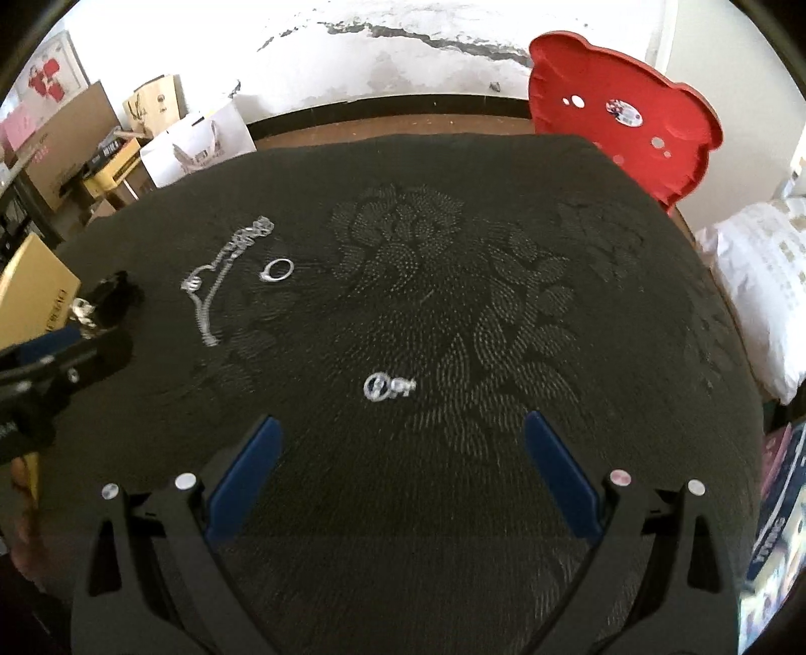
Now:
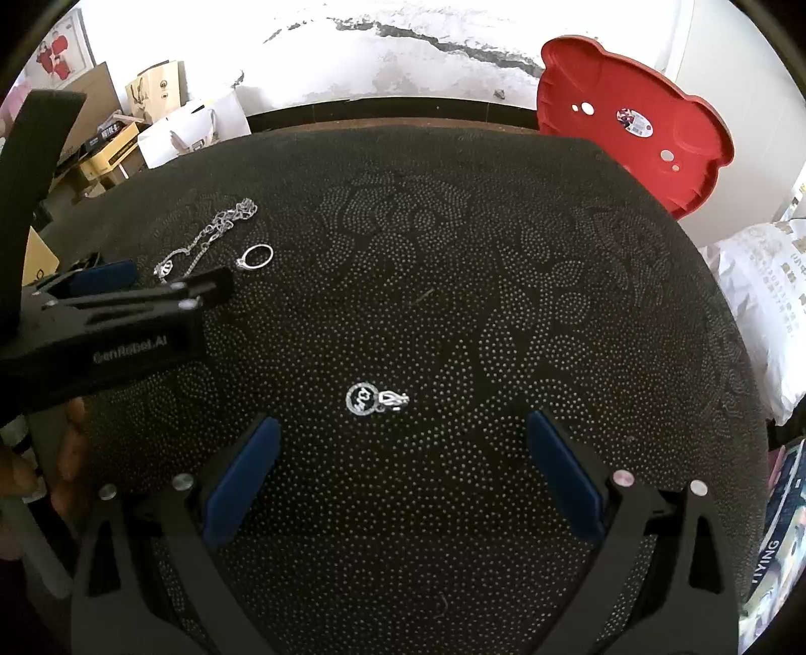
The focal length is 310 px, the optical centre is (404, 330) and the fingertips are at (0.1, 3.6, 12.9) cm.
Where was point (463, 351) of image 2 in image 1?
[460, 343]
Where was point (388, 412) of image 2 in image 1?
[399, 397]
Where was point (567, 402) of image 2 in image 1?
[553, 383]
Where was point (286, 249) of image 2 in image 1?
[304, 261]
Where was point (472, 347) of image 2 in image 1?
[468, 339]
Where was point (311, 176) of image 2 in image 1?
[320, 192]
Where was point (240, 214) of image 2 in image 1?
[258, 232]
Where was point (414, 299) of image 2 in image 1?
[417, 300]
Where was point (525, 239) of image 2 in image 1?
[513, 240]
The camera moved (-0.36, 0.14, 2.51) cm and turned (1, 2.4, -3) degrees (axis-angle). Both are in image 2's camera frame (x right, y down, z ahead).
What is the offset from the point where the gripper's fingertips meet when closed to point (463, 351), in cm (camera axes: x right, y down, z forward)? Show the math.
Same point in image 1: (460, 343)
Lens distortion: small
Without the rotation = (460, 343) rotated by (-1, -2.4, 3) degrees = (446, 351)
Disparity in x = 446 - 463 = -17 px
Pixels from centre = 446 - 404 = 42 px
Depth = (focal length * move right - pixels from centre * move ahead) / disparity = (310 * (-0.36) - 42 * 2.51) / (-17) = (-111.6 - 105.42) / (-17) = -217.02 / (-17) = 12.8 cm
Right of the camera = (x - centre x) * depth / focal length = (463 - 404) * 12.8 / 310 = 2.4 cm
Down from the camera = (y - centre y) * depth / focal length = (351 - 330) * 12.8 / 310 = 0.9 cm
Offset = (right, down, depth) - fingertips = (2.4, 0.9, 12.8) - (0.1, 3.6, 12.9) = (2.3, -2.7, -0.1) cm
Would the fingertips close on that exact spot? no
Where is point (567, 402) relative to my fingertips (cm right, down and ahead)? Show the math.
Same point in image 1: (553, 383)
Lens distortion: too large to triangulate
Depth ≈ 11.7 cm
Right of the camera ≈ 7.0 cm
Down from the camera ≈ 3.1 cm
Offset = (right, down, depth) - fingertips = (7.0, 3.1, 11.7) - (0.1, 3.6, 12.9) = (6.9, -0.5, -1.2) cm
Would the fingertips close on that exact spot? no
